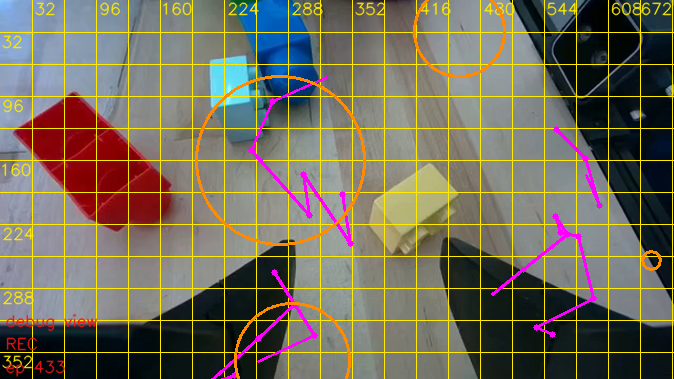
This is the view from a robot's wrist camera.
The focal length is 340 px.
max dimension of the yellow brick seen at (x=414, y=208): 4.1 cm
